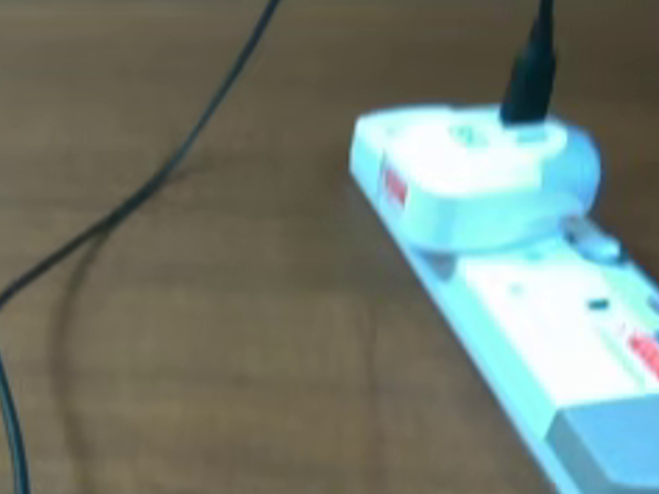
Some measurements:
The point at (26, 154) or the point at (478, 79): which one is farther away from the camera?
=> The more distant is the point at (478, 79).
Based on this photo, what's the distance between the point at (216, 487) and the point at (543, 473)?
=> I get 96 mm.
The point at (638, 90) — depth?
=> Depth: 495 mm.
